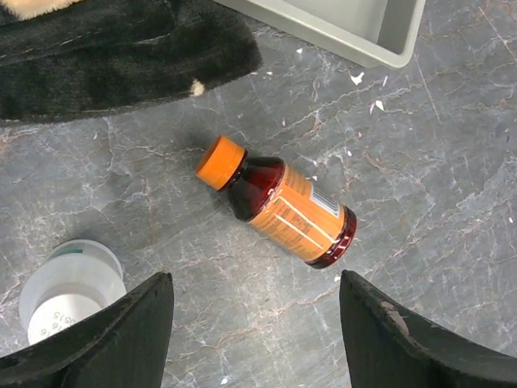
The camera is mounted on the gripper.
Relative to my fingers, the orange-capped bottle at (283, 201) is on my right.
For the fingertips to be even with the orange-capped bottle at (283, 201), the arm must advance 8.2 cm.
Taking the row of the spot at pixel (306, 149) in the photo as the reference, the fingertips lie below it.
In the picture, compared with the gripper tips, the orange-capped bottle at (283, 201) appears higher.
